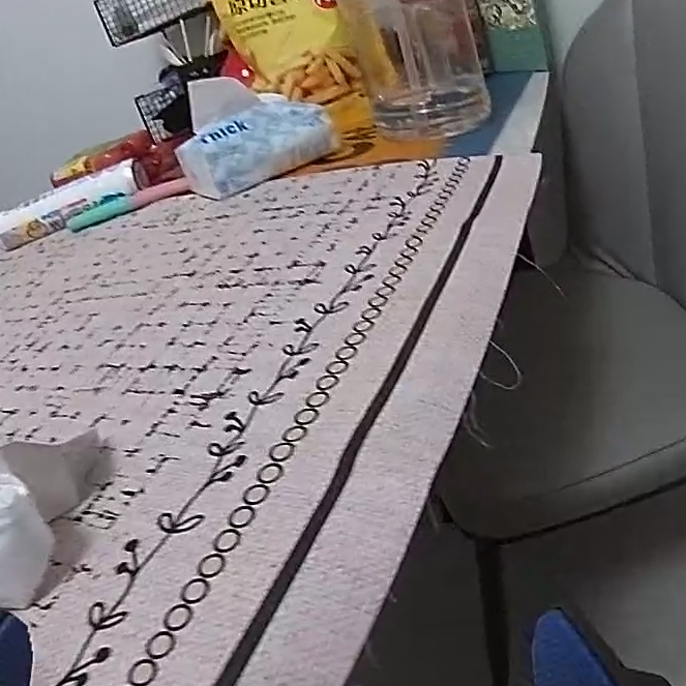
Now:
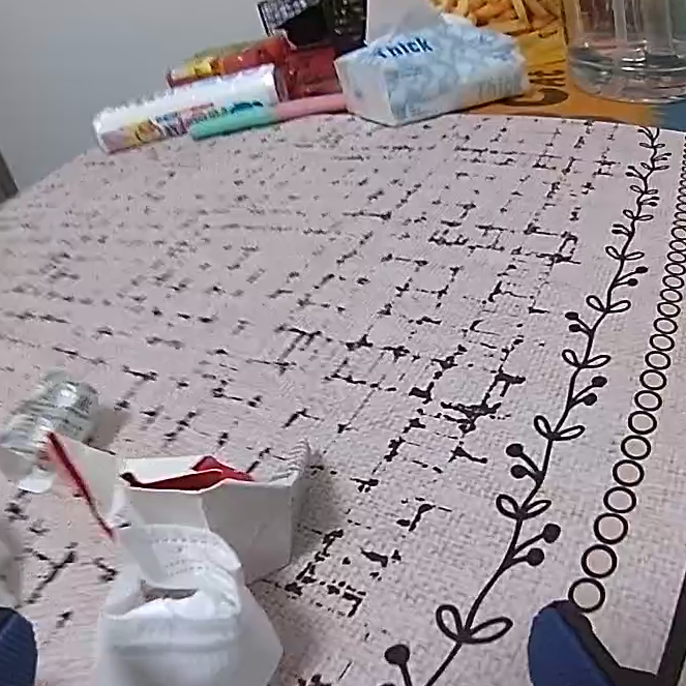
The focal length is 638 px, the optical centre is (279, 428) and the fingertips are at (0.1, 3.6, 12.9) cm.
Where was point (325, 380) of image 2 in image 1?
[121, 394]
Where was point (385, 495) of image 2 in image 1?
[142, 456]
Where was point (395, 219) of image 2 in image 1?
[197, 275]
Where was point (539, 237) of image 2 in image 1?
[297, 269]
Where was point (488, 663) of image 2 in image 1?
[185, 542]
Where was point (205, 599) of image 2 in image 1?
out of view
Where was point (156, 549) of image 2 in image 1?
out of view
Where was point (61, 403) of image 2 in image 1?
out of view
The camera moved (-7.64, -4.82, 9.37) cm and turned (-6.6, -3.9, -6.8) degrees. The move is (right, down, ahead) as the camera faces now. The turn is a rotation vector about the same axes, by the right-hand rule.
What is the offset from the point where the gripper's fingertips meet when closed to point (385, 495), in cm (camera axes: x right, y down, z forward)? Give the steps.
In image 1: (142, 456)
Lens distortion: small
Corrected for the turn = (142, 456) rotated by (6.6, 3.9, 6.8) degrees = (188, 369)
Parallax in x = 188 − 385 = -197 px
Pixels from centre = 188 − 279 = -91 px
Depth = (focal length × move right − pixels from centre × move ahead) ÷ parallax = (638 × (-7.64) − (-91) × 9.37) ÷ (-197) = (-4874.32 − (-852.67)) ÷ (-197) = -4021.65 ÷ (-197) = 20.4 cm
Right of the camera = (x − centre x) × depth ÷ focal length = (385 − 279) × 20.4 ÷ 638 = 3.4 cm
Down from the camera = (y − centre y) × depth ÷ focal length = (495 − 428) × 20.4 ÷ 638 = 2.1 cm
Offset = (right, down, depth) − fingertips = (3.4, 2.1, 20.4) − (0.1, 3.6, 12.9) = (3.3, -1.5, 7.5) cm
Is that point where the fingertips would close? no
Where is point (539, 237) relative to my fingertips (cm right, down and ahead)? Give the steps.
In image 1: (297, 269)
Lens distortion: too large to triangulate
Depth ≈ 28.7 cm
Right of the camera ≈ 12.9 cm
Down from the camera ≈ -9.5 cm
Offset = (right, down, depth) − fingertips = (12.9, -9.5, 28.7) − (0.1, 3.6, 12.9) = (12.8, -13.1, 15.8) cm
Is that point where the fingertips would close? no
